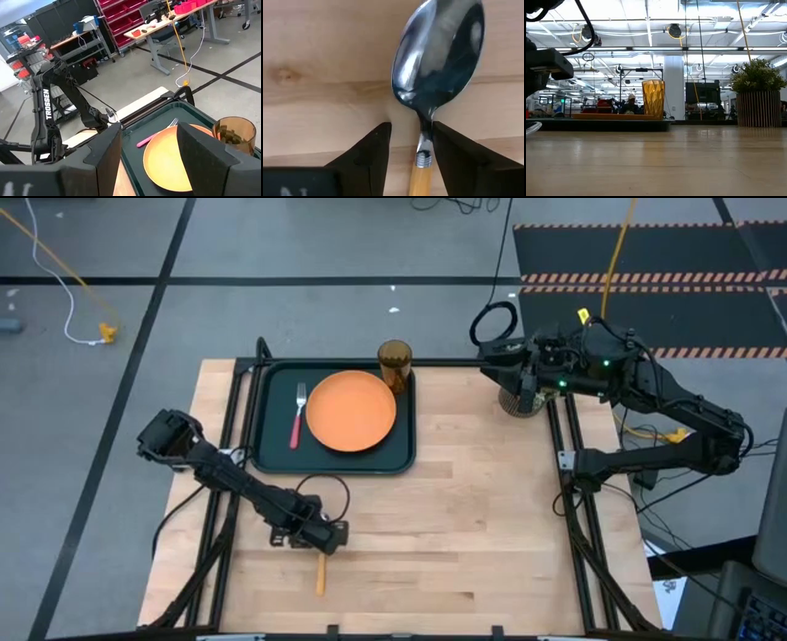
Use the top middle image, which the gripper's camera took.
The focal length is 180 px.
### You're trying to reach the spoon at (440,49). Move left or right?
Aligning the TCP with the spoon at (440,49) requires a shift to the right.

